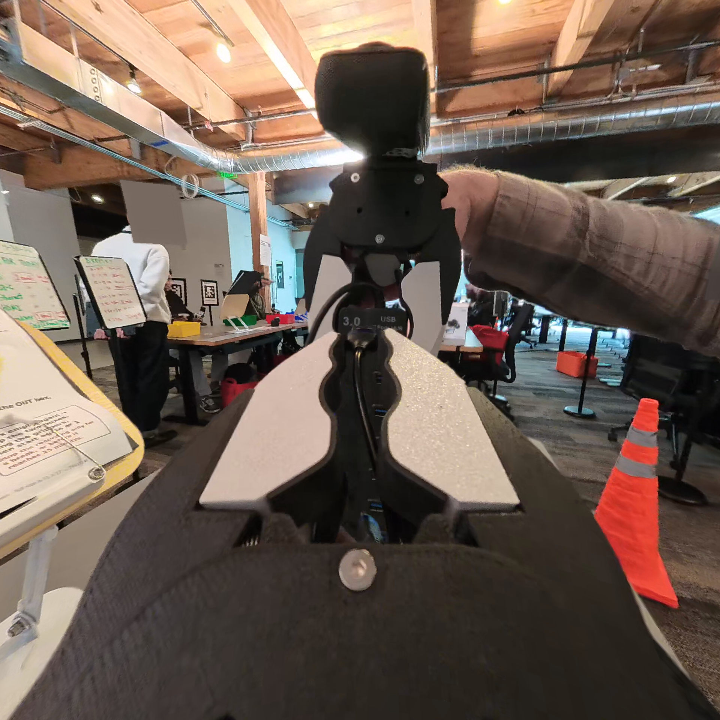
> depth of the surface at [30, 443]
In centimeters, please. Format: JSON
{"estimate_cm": 26.2}
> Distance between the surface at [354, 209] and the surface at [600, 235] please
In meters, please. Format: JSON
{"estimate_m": 0.202}
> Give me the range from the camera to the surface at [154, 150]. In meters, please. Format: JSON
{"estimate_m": 4.645}
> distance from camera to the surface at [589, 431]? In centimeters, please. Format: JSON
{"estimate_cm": 245.5}
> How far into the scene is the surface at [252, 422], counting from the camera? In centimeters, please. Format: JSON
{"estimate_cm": 8.1}
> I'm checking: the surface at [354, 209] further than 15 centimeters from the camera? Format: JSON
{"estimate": true}
